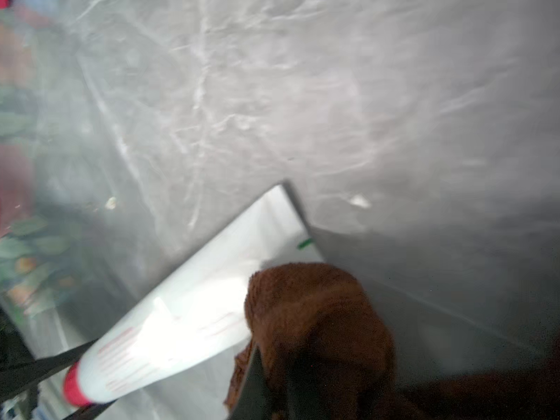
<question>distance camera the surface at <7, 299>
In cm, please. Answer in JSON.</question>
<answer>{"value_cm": 31.3}</answer>
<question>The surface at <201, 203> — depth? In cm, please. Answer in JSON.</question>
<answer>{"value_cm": 12.6}</answer>
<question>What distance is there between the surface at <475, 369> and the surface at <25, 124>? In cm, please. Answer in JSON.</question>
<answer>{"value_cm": 39.8}</answer>
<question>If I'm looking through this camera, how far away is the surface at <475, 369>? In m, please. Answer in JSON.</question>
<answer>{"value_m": 0.078}</answer>
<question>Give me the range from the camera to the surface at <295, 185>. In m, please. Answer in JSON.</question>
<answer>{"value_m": 0.100}</answer>
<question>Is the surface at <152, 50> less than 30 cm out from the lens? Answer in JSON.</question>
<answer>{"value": true}</answer>
